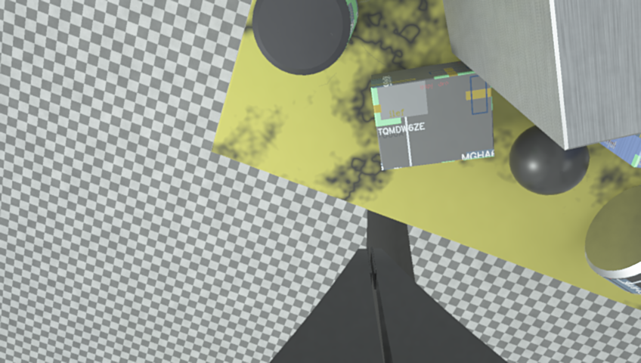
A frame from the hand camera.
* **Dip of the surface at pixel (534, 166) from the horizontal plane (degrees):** 38
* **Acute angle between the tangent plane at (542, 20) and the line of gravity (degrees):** 0
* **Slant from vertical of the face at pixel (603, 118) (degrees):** 90
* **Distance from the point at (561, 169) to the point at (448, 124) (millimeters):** 88
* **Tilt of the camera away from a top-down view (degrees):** 24
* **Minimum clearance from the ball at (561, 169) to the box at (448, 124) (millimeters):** 20
